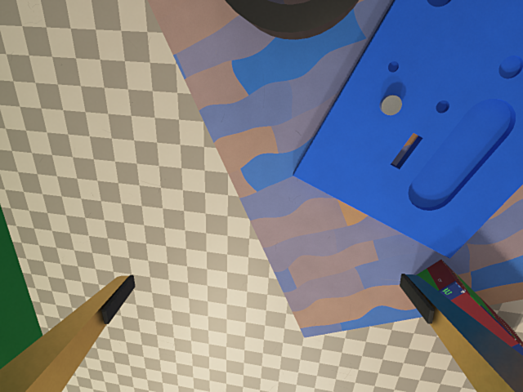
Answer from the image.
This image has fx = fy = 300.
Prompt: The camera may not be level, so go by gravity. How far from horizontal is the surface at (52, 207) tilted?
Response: 0°.

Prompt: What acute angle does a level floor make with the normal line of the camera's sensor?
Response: 66°.

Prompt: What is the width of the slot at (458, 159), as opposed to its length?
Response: 3.5 centimetres.

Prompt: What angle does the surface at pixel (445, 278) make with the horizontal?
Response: 90°.

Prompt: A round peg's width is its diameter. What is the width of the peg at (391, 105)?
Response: 1.4 centimetres.

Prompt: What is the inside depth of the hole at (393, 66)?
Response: 0.3 centimetres.

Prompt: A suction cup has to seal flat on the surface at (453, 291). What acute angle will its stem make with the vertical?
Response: 0°.

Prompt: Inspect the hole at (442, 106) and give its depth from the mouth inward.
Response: 0.5 centimetres.

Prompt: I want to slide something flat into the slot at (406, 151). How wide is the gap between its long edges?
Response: 0.8 centimetres.

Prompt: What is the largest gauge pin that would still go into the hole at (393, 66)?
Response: 0.7 centimetres.

